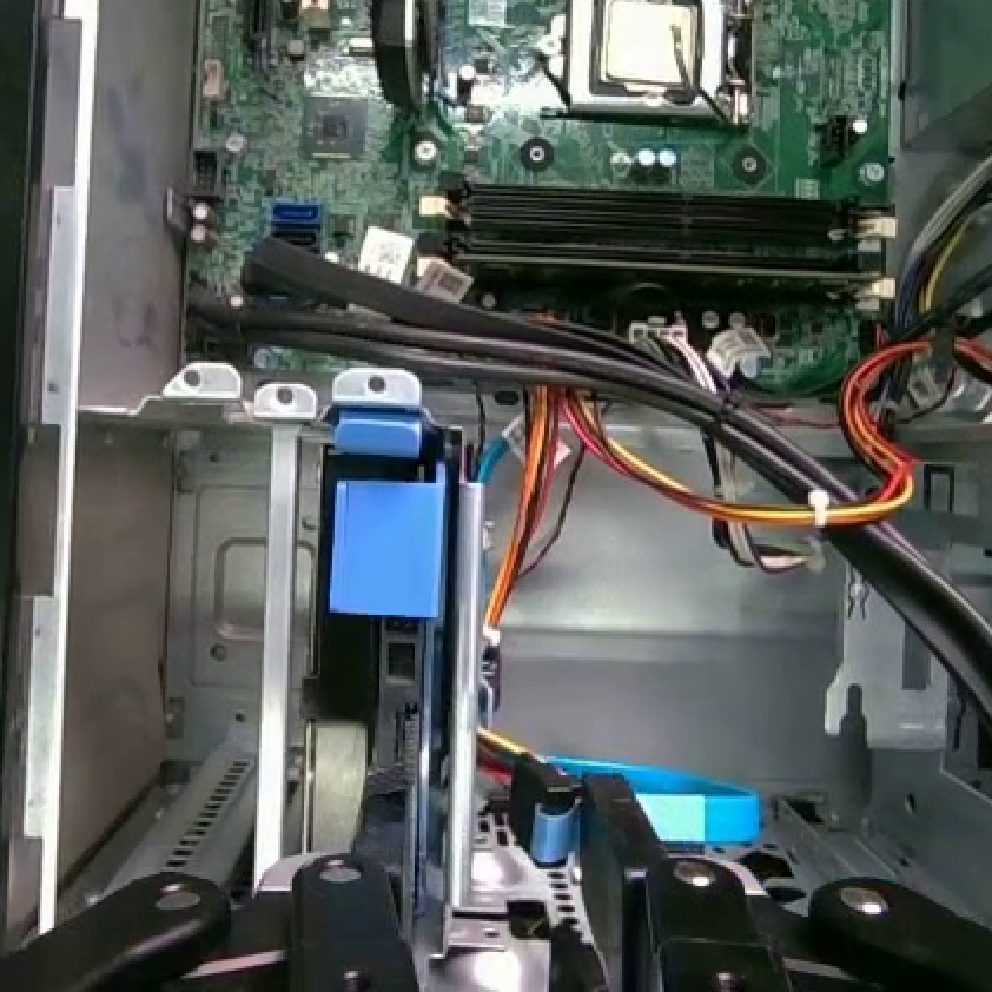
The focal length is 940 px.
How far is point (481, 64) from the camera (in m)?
0.326
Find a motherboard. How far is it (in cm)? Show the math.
Pixel: (580, 90)
Edge pixels: (196, 124), (889, 124)
Apparent size = 889 - 196 = 693 px
Real size: about 24.5 cm
Depth = focal length * real size / apparent size = 940 * 24.5 / 693 = 33.2 cm
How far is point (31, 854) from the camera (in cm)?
17.3
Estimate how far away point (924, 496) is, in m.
0.302
